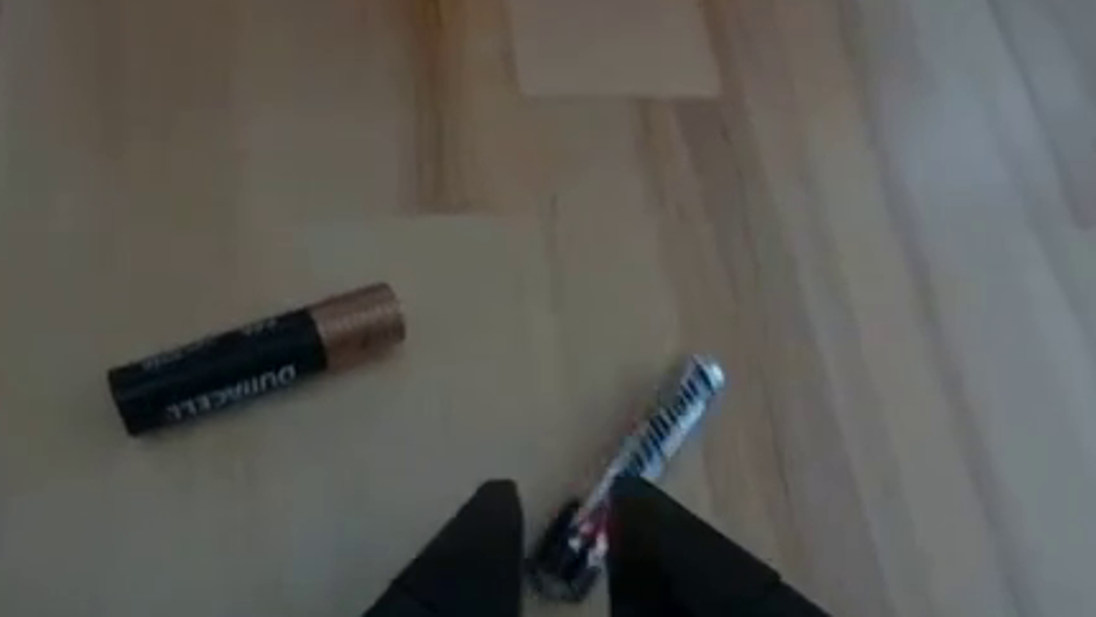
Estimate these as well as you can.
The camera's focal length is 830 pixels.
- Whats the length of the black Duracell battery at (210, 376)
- 43 millimeters
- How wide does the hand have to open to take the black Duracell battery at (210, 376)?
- 11 millimeters
